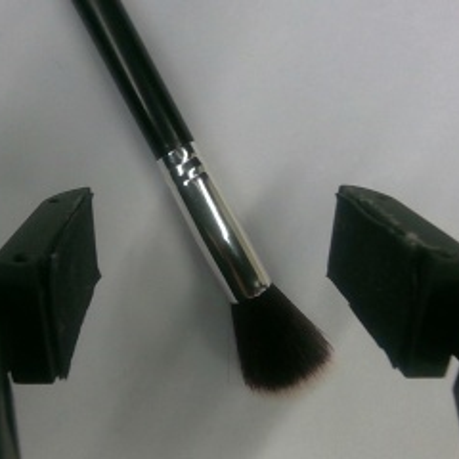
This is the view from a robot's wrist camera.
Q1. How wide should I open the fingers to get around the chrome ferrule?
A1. Approx. 1.2 cm.

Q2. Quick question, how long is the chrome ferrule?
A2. Approx. 4.6 cm.

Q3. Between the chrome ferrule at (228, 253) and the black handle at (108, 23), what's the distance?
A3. Approx. 6.9 cm.

